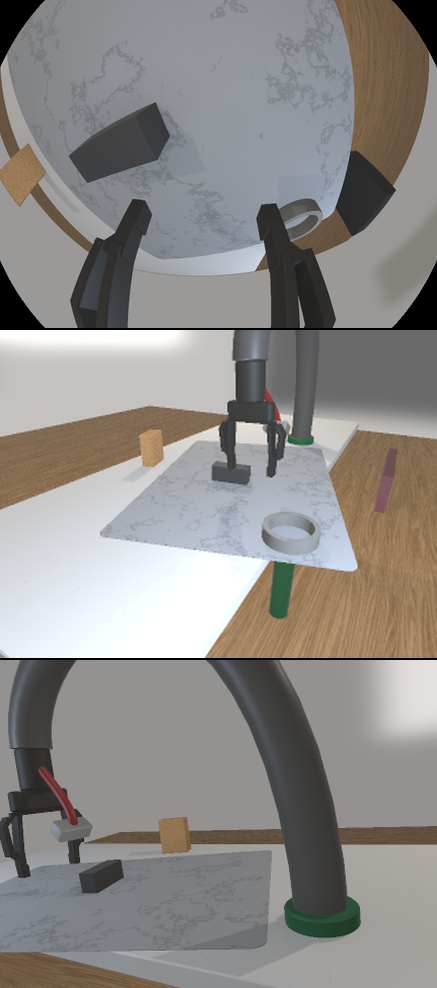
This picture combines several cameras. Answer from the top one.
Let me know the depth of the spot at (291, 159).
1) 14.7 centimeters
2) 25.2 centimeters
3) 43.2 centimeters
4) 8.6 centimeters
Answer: 1
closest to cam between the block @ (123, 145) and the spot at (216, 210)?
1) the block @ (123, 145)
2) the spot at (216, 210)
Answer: 1
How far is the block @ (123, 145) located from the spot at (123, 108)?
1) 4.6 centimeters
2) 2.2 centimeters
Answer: 1
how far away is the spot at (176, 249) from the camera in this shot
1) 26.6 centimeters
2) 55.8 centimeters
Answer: 1
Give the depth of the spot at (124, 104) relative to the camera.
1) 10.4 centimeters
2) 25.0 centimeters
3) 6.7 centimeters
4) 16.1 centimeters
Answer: 1
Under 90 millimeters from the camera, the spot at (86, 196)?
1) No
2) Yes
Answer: 1
